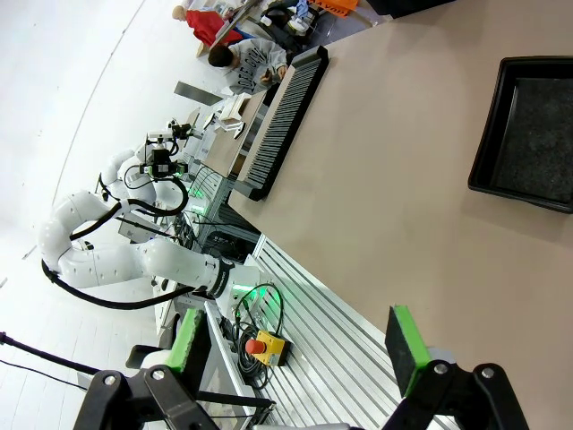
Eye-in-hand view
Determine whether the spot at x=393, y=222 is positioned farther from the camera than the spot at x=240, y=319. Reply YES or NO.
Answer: NO
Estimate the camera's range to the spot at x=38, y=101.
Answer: 369.9 cm
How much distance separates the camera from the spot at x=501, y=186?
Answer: 30.2 cm
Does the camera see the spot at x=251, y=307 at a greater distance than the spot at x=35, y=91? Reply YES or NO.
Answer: NO
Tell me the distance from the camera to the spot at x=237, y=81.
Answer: 252.4 cm
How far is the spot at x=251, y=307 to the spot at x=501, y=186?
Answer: 85.0 cm
